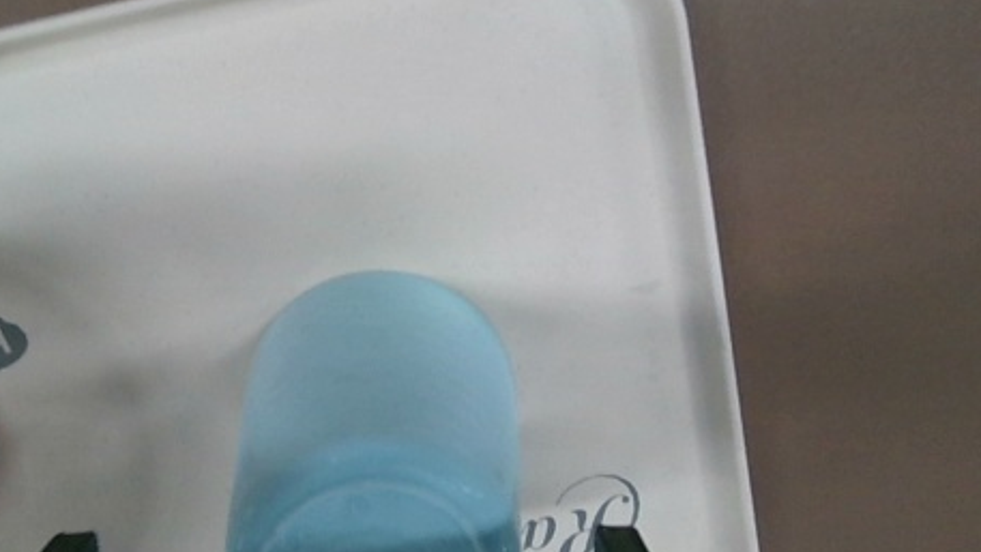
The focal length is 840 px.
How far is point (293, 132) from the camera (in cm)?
21.7
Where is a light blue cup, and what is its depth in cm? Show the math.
Pixel: (370, 544)
Endpoints: (235, 485), (516, 485)
Apparent size = 516 - 235 = 281 px
Actual size ≈ 5.4 cm
Distance = focal length × actual size / apparent size = 840 × 5.4 / 281 = 16.1 cm
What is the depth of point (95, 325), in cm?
22.7
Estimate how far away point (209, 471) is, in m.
0.237
